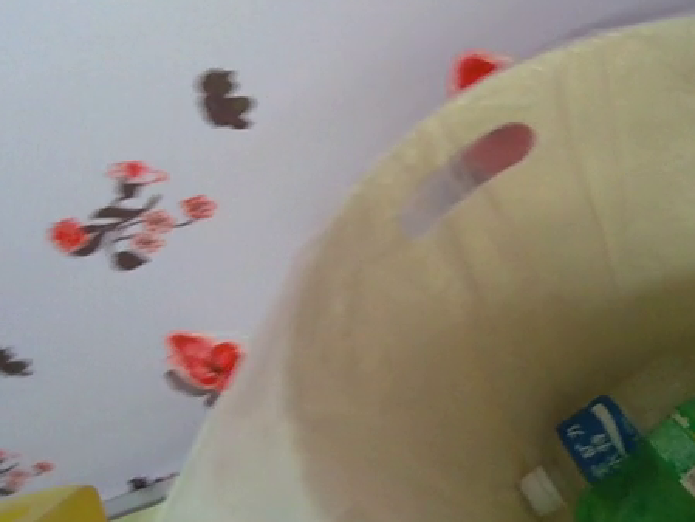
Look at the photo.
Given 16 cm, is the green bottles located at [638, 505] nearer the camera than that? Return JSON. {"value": false}
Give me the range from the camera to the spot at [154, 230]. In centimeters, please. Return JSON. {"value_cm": 44.9}
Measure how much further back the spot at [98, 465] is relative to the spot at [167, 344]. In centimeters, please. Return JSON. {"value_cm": 12.9}
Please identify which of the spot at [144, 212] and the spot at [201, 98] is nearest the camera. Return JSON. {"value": "spot at [201, 98]"}
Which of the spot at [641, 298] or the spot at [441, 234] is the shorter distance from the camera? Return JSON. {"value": "spot at [441, 234]"}
